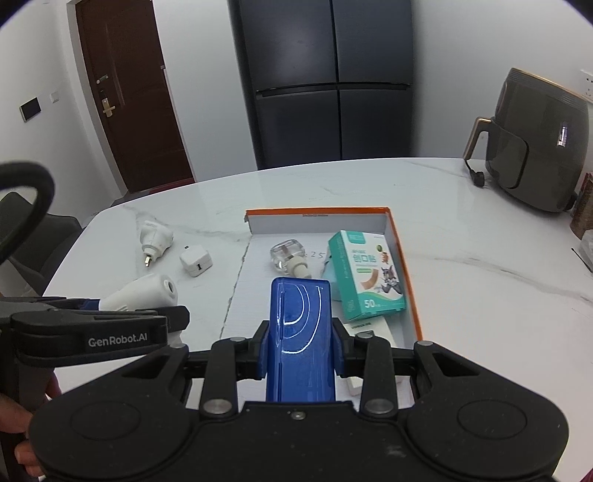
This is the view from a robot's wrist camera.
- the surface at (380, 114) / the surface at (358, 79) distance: 22.3 cm.
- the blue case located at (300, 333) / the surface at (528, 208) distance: 64.2 cm.
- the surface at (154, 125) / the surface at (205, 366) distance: 244.8 cm.
